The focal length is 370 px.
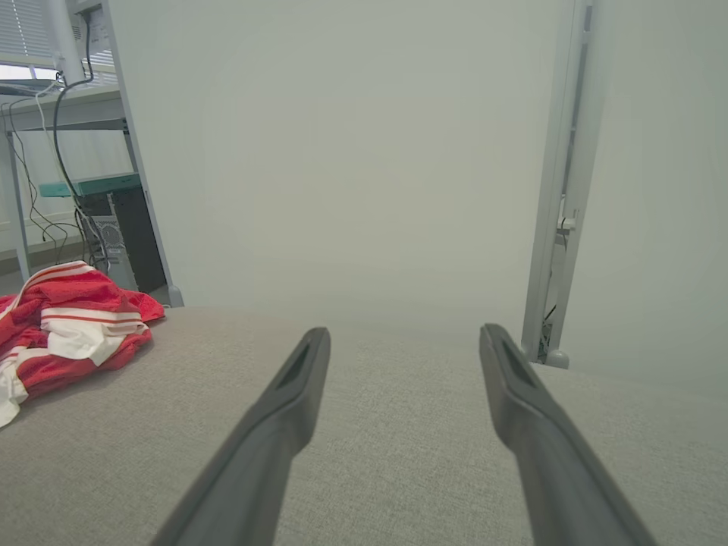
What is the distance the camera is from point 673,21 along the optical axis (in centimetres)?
45.7

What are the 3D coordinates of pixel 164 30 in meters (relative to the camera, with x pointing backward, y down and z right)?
(-0.842, -0.505, -0.415)

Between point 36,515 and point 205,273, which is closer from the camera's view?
point 36,515

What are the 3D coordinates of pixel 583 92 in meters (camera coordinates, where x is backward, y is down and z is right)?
(-0.530, -0.265, 0.319)

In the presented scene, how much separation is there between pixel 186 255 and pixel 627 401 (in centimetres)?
98.6

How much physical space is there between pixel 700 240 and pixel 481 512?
52.9 cm

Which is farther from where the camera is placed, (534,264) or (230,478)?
(534,264)

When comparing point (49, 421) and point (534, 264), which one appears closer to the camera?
point (49, 421)

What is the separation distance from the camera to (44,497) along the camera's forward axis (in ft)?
0.847

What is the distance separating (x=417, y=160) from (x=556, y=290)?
12.90 inches

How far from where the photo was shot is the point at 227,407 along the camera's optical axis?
1.098 feet

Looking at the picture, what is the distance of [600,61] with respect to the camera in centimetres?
51.2

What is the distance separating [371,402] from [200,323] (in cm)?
31.6

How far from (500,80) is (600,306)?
0.391 m

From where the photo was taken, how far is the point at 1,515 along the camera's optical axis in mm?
247

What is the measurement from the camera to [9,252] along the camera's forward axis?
2104 mm

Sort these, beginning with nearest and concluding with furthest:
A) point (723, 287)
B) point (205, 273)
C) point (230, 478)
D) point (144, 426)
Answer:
point (230, 478) → point (144, 426) → point (723, 287) → point (205, 273)

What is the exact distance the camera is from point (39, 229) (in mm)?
1882

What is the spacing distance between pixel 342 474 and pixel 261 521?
0.216m

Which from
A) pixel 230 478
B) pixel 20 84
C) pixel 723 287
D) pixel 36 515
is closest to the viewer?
pixel 230 478

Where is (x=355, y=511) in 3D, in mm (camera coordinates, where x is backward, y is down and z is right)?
(-224, 150, -6)

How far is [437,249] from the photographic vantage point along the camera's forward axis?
67.7cm

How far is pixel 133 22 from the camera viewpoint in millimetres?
878
